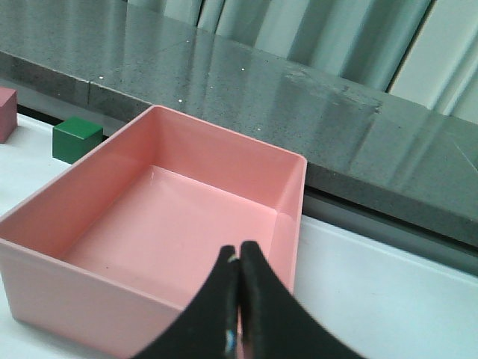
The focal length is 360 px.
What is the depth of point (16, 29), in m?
0.670
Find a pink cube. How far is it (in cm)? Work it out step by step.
Location: (7, 93)
Edge pixels: (8, 88), (8, 136)
Apparent span = 136 - 88 = 48 px
Real span ~ 6.9 cm
Distance from the camera = focal length * real span / apparent span = 360 * 6.9 / 48 = 51.8 cm
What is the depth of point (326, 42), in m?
1.055
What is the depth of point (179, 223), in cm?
47.8
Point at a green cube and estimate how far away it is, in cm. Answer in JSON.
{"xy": [77, 134], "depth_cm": 51.0}
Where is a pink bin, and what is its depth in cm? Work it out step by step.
Location: (110, 250)
Edge pixels: (5, 288), (305, 163)
Apparent span = sqrt((305 - 5)**2 + (288 - 163)**2) = 325 px
Real span ~ 36.5 cm
Distance from the camera = focal length * real span / apparent span = 360 * 36.5 / 325 = 40.4 cm
